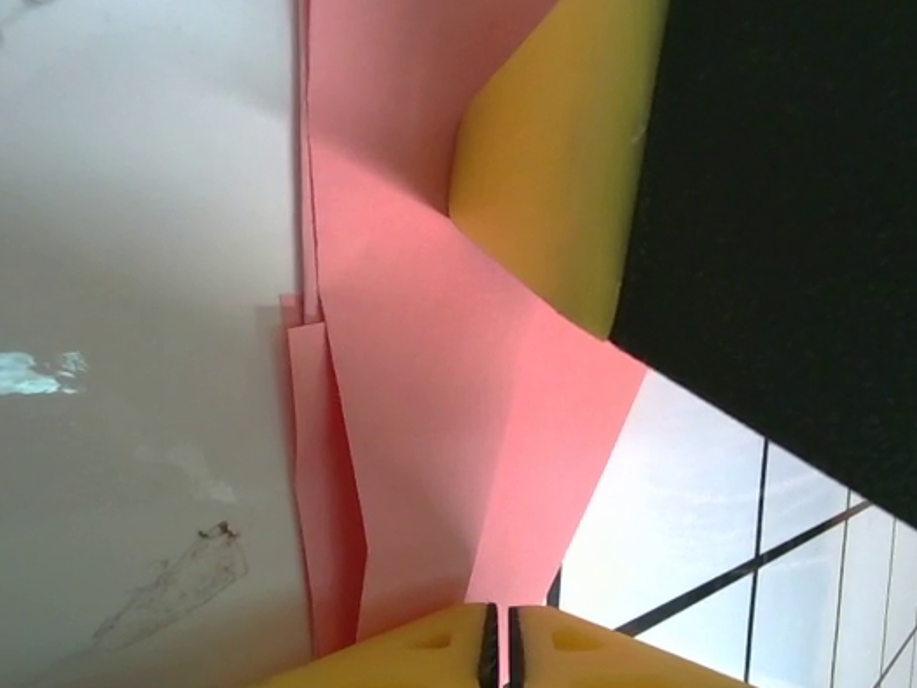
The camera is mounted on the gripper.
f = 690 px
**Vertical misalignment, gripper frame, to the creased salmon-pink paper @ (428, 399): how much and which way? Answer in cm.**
Up: 2.9 centimetres

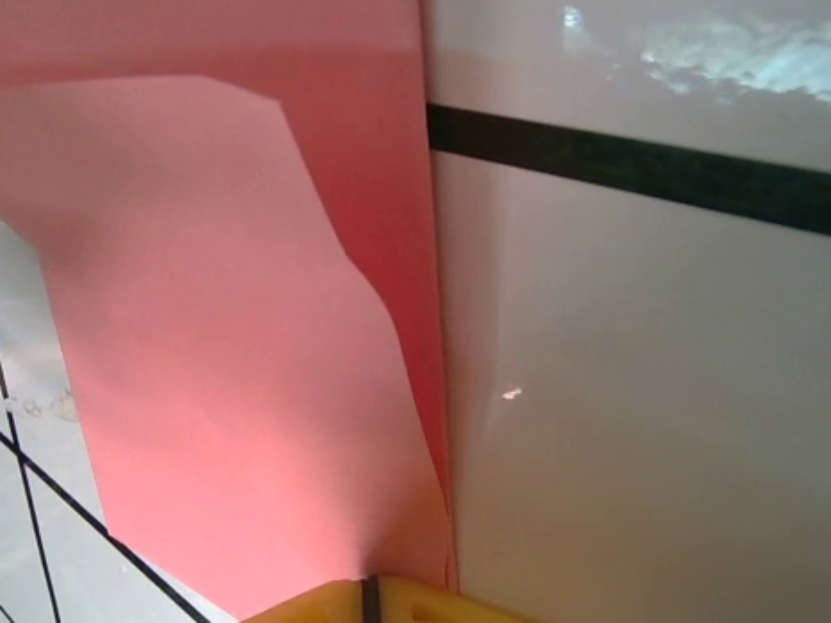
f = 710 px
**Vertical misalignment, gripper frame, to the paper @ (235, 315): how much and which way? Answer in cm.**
Up: 3.6 centimetres

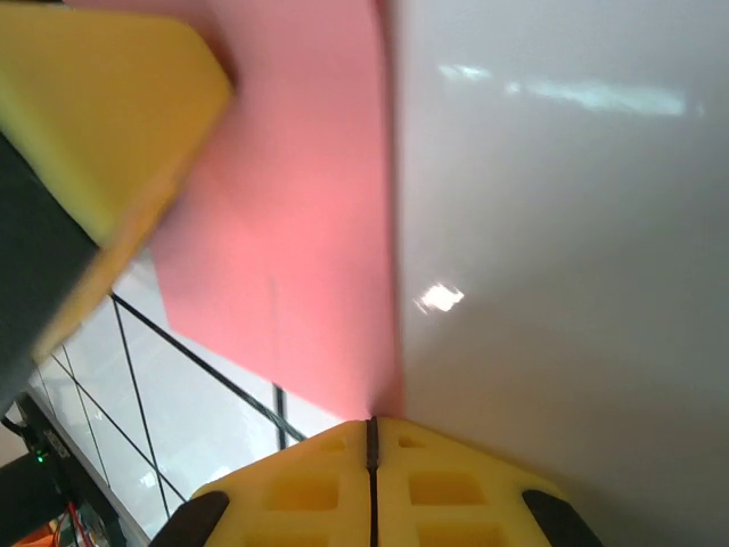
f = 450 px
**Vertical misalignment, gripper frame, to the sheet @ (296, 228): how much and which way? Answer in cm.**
Up: 4.1 centimetres

